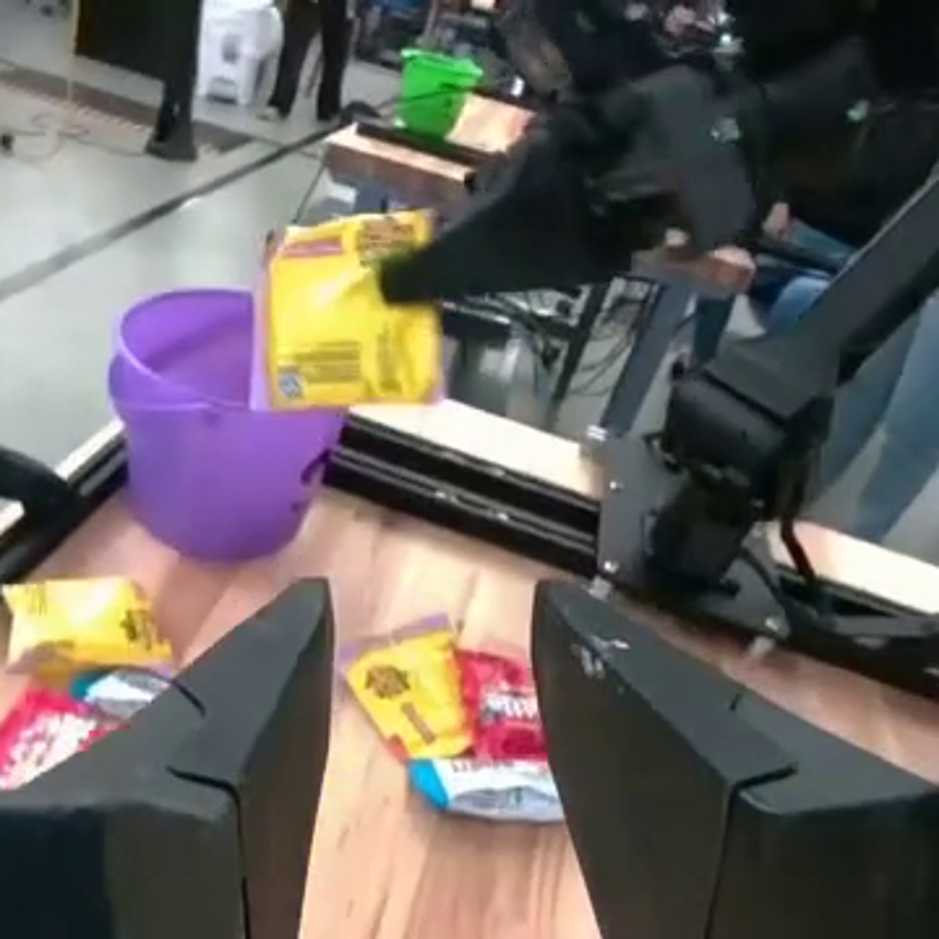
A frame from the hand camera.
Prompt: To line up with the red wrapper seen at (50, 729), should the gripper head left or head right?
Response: left

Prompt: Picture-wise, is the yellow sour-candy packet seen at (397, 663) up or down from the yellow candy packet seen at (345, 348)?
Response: down

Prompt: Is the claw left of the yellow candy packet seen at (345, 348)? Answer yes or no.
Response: No

